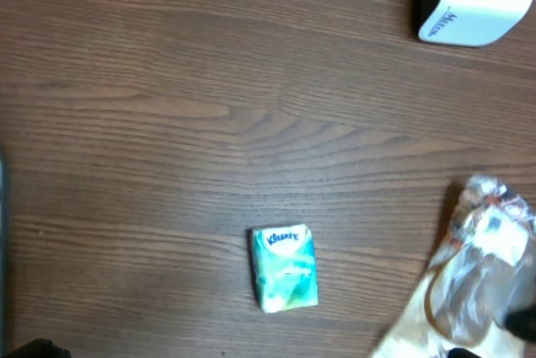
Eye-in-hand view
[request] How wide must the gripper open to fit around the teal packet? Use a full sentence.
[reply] The physical width of the teal packet comes out to 54 millimeters.
